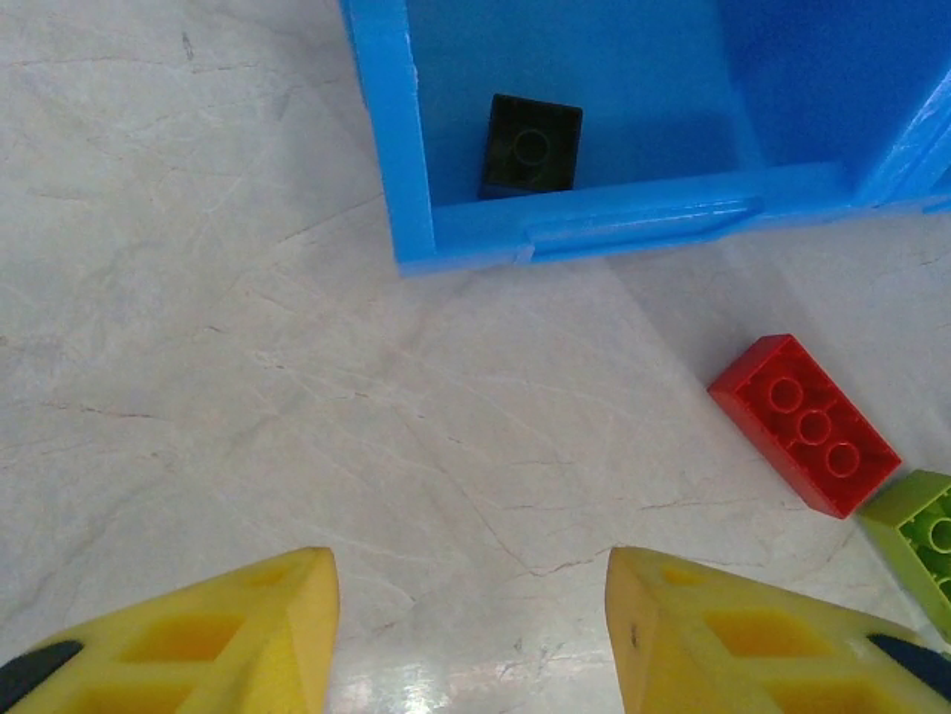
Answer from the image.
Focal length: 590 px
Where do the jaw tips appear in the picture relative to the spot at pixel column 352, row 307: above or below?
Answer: below
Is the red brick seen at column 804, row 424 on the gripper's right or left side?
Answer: right
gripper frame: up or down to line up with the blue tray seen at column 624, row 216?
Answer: up
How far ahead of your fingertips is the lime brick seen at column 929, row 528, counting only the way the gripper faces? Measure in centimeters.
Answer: 9.6 cm
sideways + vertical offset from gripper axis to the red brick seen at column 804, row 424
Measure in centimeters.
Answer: right 12.5 cm and down 4.4 cm
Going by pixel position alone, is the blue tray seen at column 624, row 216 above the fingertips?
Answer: yep
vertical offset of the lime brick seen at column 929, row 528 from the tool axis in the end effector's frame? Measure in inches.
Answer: down 3.0 in
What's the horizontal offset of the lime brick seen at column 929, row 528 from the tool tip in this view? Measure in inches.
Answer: right 6.7 in
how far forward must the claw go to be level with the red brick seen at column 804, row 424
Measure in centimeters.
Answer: 11.4 cm
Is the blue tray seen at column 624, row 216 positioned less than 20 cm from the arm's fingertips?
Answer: yep
